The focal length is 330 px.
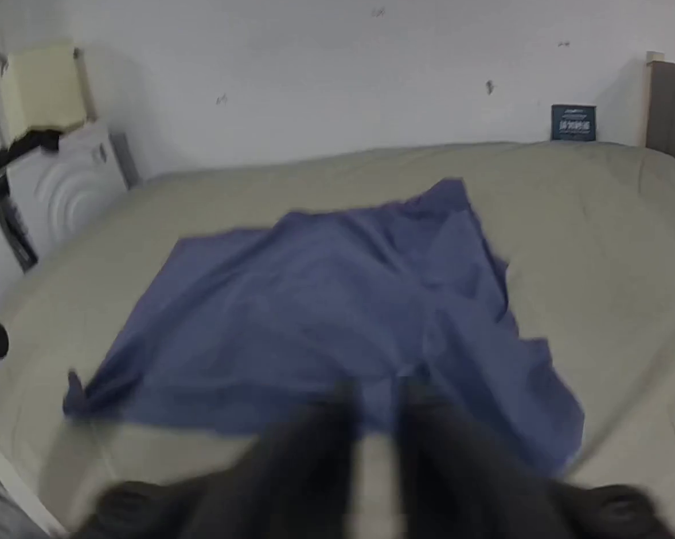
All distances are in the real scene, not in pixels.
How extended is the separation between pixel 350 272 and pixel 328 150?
2.631ft

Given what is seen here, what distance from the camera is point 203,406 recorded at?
0.32 m

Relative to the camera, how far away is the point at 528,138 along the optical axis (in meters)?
0.93

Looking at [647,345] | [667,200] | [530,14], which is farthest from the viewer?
[530,14]

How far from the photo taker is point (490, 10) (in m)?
0.71

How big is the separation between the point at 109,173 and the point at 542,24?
1799 millimetres

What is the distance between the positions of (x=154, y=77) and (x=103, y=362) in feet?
4.18

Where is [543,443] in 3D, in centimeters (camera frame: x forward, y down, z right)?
(17.8, 12.7, 13.9)

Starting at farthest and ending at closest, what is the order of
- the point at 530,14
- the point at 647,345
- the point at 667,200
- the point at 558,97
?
the point at 558,97
the point at 530,14
the point at 667,200
the point at 647,345

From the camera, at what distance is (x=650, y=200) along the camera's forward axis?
1.431 feet

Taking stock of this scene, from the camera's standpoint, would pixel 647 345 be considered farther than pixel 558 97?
No

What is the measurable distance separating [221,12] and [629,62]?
148.5 centimetres

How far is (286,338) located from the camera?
1.269ft

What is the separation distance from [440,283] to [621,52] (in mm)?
1132

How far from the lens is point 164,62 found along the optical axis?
3.463 feet

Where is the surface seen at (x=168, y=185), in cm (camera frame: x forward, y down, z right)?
(112.3, -30.2, -65.3)

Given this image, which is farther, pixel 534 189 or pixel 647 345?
pixel 534 189

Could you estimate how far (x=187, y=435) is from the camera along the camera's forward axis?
296 millimetres

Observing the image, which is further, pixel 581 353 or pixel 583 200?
pixel 583 200

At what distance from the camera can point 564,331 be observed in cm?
30.2

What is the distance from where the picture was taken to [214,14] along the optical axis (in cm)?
90.8

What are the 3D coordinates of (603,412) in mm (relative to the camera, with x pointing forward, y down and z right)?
(216, 142, 239)

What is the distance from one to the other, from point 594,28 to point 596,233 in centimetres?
86.0
